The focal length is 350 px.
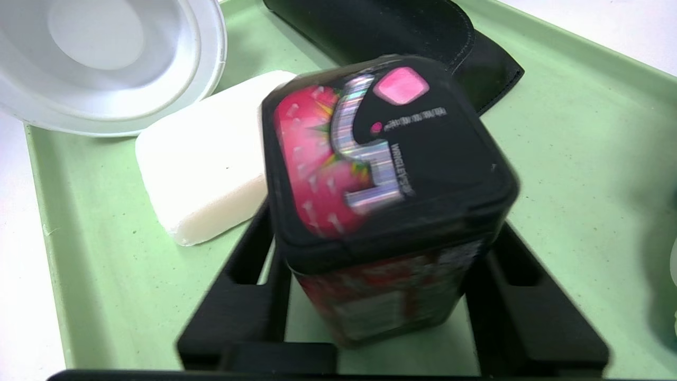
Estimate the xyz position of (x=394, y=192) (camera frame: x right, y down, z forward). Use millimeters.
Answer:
(11, 0, 72)

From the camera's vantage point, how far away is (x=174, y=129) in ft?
0.481

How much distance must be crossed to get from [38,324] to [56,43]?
116 millimetres

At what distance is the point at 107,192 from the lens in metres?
0.168

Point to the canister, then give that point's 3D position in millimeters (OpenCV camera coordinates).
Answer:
(391,158), at (11, -8, 75)

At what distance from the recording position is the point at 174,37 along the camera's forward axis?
0.557 feet

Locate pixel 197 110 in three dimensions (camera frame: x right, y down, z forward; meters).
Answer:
(-0.064, -0.038, 0.153)

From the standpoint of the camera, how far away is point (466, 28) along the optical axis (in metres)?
0.165

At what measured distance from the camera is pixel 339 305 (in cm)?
8.9

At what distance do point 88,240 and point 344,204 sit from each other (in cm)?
14.1

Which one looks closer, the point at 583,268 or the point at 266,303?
the point at 266,303

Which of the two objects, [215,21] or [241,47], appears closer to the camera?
[215,21]

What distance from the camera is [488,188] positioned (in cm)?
7.1

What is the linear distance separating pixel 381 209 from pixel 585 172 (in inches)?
4.92

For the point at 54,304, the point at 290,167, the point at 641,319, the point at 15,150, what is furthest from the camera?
the point at 15,150

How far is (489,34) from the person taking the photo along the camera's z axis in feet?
0.688

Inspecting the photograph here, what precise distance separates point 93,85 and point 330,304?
161 millimetres

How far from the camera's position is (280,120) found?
3.29 inches
